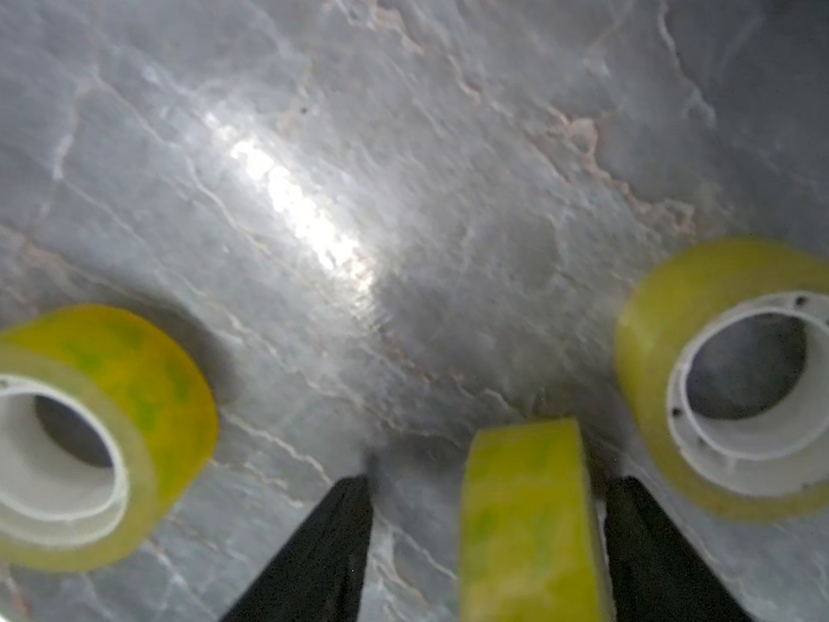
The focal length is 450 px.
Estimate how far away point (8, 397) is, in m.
0.087
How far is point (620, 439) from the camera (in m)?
0.096
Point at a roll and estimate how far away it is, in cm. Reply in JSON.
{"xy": [56, 505], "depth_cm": 8.8}
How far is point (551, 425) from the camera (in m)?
0.089
